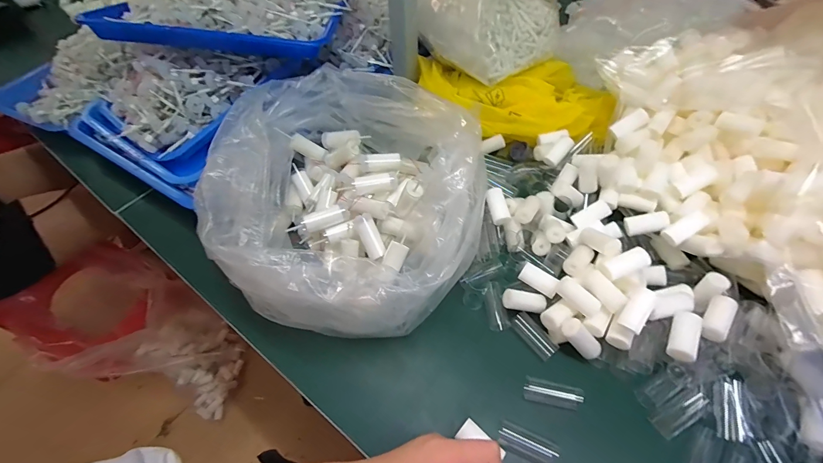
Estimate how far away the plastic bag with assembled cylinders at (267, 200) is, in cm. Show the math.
Edges: (195, 196), (485, 196)
Physical size: about 32.5 cm
Size in the image = 485 - 195 = 290 px
Focal length: about 360 px
Depth = focal length * physical size / size in the image = 360 * 32.5 / 290 = 40.3 cm
